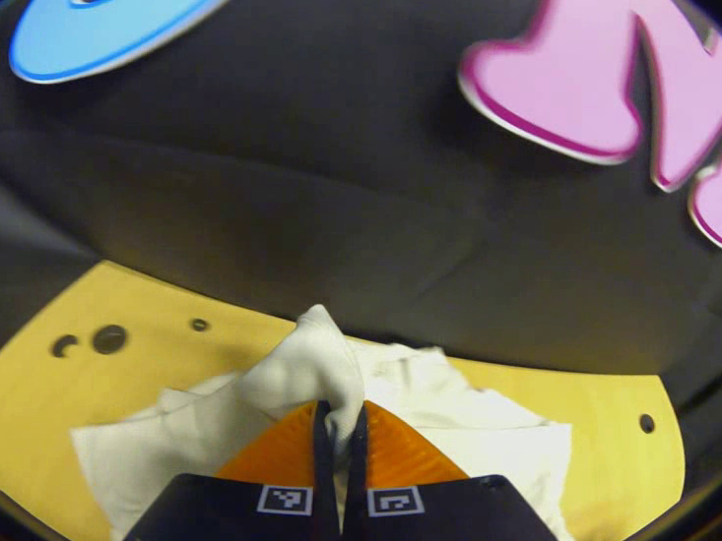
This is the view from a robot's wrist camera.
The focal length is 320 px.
Could you check which is nearer to the camera, the surface at (244, 130) or the surface at (458, 338)? the surface at (244, 130)
Who's farther from the camera here, the surface at (486, 358) or the surface at (273, 236)? the surface at (486, 358)
Tell me the distance from the viewpoint to the surface at (347, 57). Roughly is fine. Spell it out. five inches
distance from camera to the surface at (386, 217)? Roughly is fine. Spell it out. eight inches
At what distance from the camera does the surface at (391, 435) appear? Roughly is fine. Spell it out. four inches
